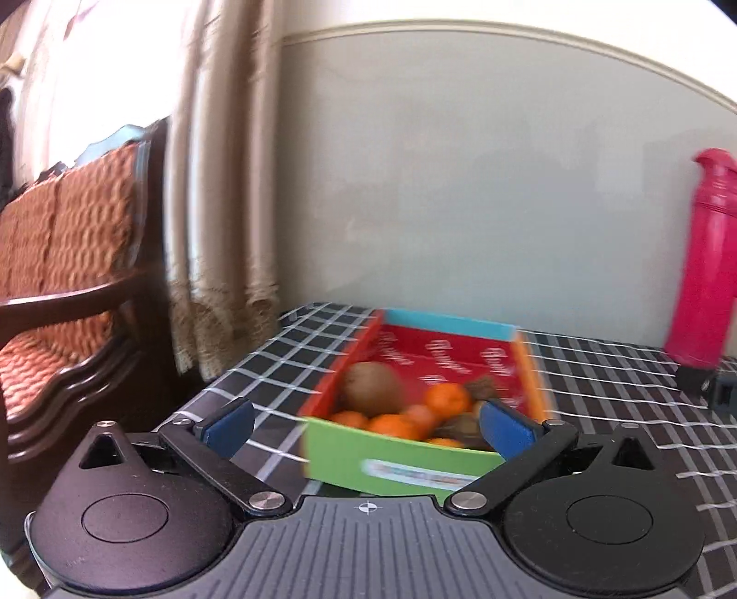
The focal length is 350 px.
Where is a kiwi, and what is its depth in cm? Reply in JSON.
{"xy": [372, 387], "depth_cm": 26.8}
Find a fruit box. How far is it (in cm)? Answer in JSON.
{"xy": [426, 348], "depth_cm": 42.2}
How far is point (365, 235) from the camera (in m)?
0.604
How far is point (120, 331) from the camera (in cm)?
56.7
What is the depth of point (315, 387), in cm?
35.1
